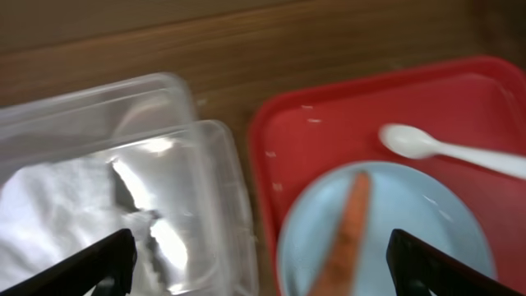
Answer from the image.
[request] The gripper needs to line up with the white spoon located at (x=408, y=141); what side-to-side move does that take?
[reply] Right: 14.5cm.
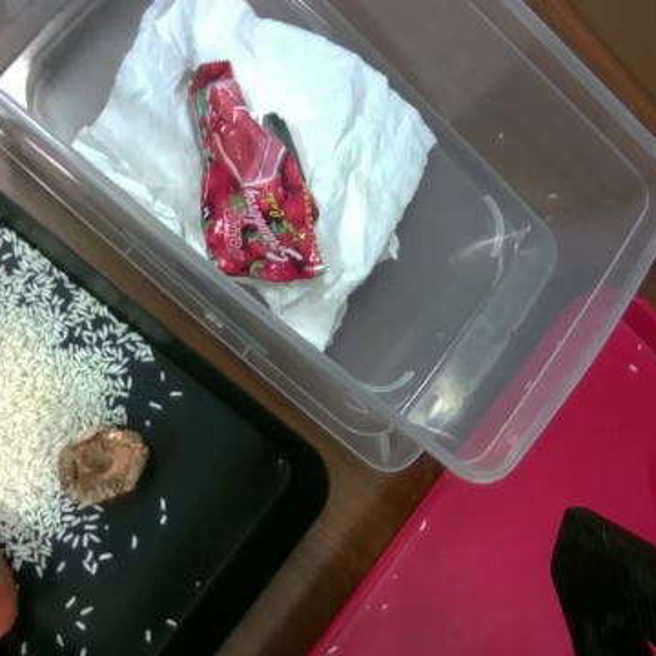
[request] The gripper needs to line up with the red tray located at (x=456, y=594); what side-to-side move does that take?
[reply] Right: 11.2cm.
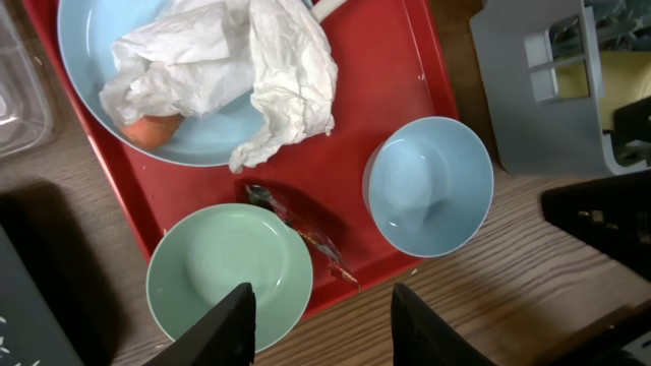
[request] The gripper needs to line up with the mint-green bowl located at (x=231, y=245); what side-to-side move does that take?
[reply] Left: 8.1cm.
